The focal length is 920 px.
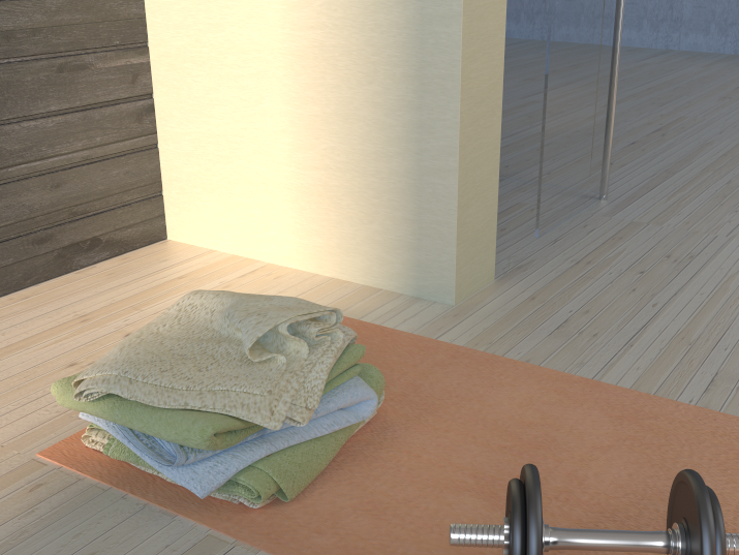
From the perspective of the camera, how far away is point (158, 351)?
143cm

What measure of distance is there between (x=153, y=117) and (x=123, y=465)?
3.90ft

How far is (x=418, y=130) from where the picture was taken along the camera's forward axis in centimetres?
196

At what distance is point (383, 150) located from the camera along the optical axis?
79.6 inches

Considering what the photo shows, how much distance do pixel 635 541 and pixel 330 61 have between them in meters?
1.31

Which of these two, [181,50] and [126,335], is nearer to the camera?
[126,335]

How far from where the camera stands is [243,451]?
4.31 feet

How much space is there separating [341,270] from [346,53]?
50 cm

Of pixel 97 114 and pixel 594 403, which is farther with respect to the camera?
pixel 97 114

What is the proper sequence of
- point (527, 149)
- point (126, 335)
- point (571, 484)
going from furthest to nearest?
1. point (527, 149)
2. point (126, 335)
3. point (571, 484)

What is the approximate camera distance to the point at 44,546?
125cm

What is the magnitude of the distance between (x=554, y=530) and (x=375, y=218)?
1119mm

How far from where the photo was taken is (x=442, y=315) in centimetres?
198

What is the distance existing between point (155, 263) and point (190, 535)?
3.81 feet

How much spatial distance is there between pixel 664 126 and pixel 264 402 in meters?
3.14

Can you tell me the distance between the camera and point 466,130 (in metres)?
1.93

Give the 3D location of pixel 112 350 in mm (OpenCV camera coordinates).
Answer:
(-405, 116, 1472)

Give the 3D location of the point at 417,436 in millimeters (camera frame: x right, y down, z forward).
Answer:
(78, 261, 1496)

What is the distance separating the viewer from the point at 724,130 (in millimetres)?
3878

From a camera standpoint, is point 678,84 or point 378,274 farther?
point 678,84

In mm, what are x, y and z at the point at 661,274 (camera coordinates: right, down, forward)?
(719, -8, 2214)

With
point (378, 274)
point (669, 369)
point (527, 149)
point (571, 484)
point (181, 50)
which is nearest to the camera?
point (571, 484)

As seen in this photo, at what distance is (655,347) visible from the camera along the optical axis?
5.95 ft
